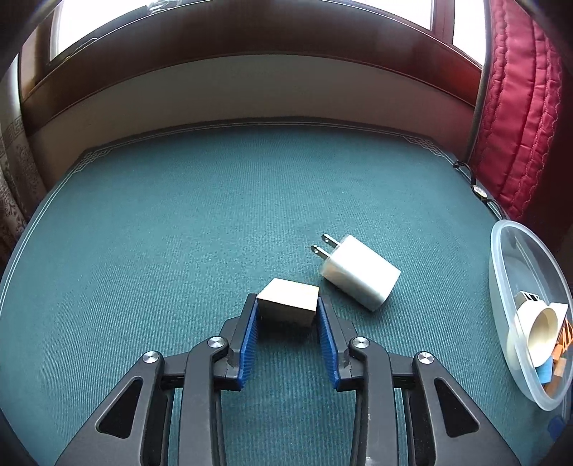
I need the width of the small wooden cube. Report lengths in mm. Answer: I'd say 31 mm.
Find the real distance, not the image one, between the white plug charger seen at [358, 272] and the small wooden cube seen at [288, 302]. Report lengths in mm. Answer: About 45 mm.
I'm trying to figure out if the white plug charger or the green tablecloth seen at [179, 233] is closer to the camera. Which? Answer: The white plug charger is nearer.
